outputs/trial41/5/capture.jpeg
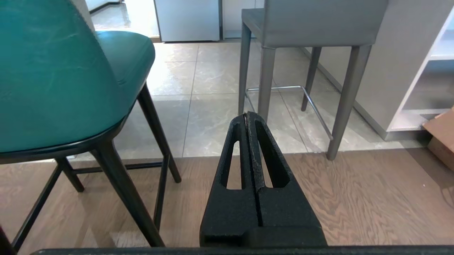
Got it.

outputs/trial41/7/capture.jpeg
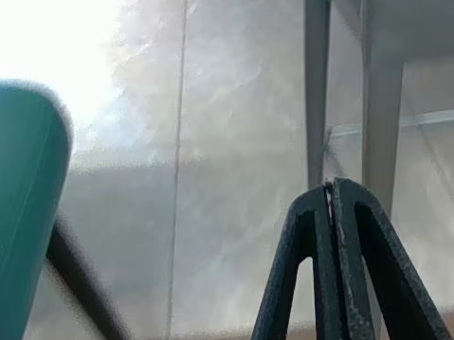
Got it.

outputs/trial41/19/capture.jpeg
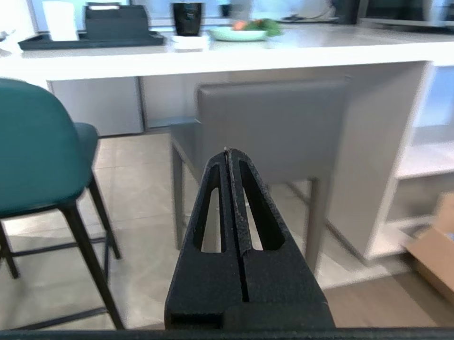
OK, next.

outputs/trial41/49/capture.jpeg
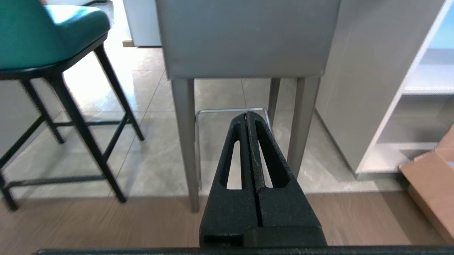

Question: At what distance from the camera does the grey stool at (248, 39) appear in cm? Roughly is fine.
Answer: 51 cm

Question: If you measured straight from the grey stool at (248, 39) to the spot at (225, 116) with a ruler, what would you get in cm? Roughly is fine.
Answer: 88 cm

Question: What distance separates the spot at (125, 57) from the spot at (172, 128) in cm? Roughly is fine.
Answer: 119 cm

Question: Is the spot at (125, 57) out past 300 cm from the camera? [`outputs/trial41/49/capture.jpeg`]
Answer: no

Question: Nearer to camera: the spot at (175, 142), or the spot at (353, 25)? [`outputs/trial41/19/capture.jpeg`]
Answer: the spot at (175, 142)

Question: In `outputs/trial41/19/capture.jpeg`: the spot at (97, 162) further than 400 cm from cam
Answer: no

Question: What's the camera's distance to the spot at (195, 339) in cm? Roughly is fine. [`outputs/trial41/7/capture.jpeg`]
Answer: 111 cm

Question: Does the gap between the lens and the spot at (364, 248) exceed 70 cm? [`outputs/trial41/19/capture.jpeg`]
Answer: yes

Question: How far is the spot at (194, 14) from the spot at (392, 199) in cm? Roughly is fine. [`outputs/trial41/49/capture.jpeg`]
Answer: 103 cm

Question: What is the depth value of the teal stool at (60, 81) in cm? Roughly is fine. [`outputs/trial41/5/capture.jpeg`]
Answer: 28 cm

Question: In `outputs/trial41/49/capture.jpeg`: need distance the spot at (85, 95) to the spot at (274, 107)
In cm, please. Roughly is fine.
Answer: 129 cm

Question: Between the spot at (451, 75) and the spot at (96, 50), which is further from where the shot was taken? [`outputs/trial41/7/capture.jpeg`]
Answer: the spot at (96, 50)

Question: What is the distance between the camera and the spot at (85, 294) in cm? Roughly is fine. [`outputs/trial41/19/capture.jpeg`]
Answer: 113 cm

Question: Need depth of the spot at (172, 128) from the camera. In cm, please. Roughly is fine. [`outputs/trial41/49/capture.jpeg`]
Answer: 129 cm

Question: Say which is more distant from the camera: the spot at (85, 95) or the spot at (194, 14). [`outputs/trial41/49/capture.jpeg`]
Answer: the spot at (85, 95)

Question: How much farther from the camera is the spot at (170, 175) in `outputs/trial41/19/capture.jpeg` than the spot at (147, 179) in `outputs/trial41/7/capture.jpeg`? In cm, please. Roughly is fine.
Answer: 41 cm

